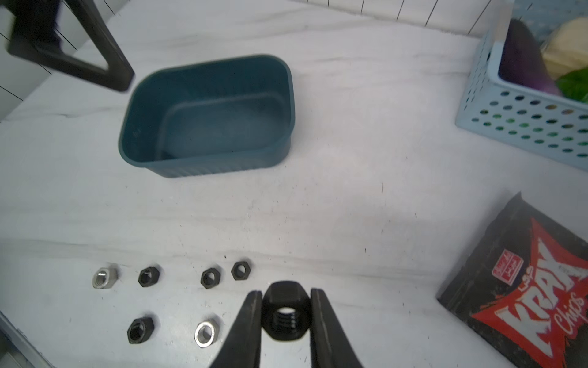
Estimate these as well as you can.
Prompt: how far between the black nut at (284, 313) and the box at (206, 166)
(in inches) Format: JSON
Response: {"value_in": 9.7}

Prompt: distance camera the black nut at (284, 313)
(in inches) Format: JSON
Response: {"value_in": 3.5}

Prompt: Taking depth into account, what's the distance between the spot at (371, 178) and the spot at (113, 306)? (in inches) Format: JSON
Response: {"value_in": 14.8}

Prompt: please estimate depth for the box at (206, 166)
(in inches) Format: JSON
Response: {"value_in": 11.5}

